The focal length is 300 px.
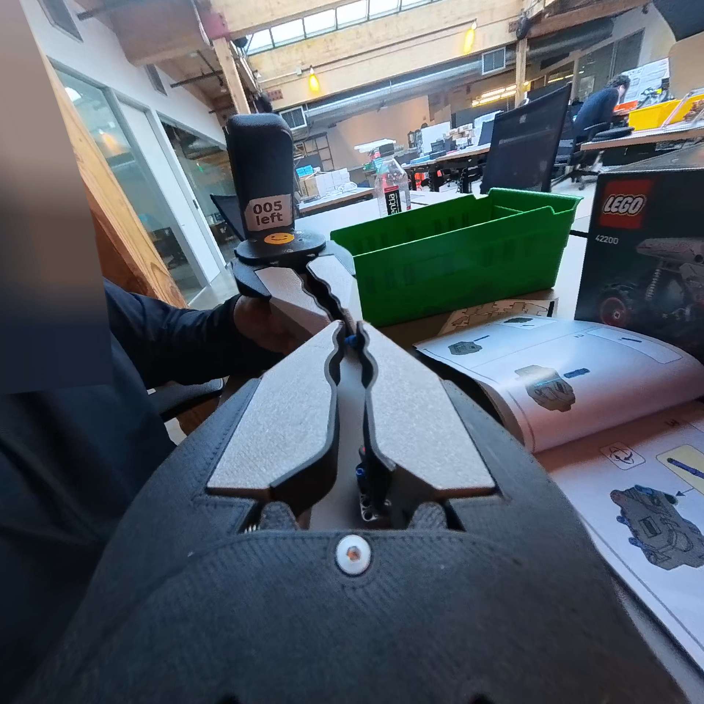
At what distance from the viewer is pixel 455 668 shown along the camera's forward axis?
0.04 meters

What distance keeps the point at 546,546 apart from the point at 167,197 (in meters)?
5.00

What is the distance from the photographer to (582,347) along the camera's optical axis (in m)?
0.21

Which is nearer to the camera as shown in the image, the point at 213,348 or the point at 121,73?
the point at 213,348

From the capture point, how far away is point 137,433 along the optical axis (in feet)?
0.95

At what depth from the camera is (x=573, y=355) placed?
0.680 ft

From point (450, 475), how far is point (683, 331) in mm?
229

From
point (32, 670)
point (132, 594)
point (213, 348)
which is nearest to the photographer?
point (132, 594)

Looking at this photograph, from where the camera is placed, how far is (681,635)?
116 millimetres

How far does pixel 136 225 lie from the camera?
86.4cm

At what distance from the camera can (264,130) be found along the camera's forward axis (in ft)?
0.66

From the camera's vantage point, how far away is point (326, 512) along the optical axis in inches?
7.72

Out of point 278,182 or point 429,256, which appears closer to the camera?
point 278,182

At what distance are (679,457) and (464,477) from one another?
0.636 ft

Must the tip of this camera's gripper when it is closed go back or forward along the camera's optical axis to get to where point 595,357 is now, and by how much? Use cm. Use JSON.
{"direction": "forward", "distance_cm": 4.7}

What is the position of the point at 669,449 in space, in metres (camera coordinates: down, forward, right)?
(0.057, 0.173, 0.186)

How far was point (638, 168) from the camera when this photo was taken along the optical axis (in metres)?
0.19

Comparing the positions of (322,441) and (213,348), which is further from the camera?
(213,348)

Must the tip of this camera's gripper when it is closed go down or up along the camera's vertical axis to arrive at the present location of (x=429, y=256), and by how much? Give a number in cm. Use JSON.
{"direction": "up", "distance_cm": 9.3}

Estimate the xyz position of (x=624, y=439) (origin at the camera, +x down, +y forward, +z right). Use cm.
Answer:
(5.4, 18.5, 17.0)

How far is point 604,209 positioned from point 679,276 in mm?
66

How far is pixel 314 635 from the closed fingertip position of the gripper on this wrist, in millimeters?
124

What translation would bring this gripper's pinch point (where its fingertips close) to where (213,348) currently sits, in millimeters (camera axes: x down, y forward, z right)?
(10, 221, -175)

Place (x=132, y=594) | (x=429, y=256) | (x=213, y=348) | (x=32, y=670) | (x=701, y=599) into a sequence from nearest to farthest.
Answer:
1. (x=132, y=594)
2. (x=701, y=599)
3. (x=32, y=670)
4. (x=429, y=256)
5. (x=213, y=348)

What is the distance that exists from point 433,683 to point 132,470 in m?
0.32

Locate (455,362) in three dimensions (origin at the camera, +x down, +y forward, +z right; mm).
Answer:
(9, 248, 87)

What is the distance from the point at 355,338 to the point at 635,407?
18.2cm
